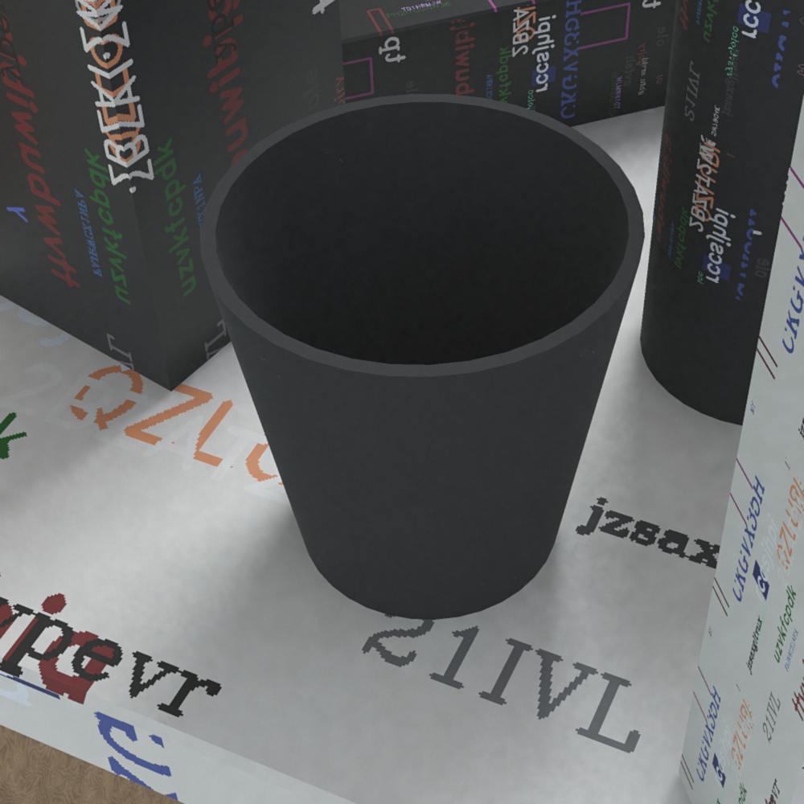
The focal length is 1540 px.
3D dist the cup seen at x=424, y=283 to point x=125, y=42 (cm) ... 8.5
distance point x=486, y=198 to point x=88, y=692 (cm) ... 13.7
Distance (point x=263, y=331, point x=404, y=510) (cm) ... 5.0
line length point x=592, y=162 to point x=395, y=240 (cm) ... 5.4
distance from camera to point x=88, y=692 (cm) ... 33.0
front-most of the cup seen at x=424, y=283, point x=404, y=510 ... point x=404, y=510
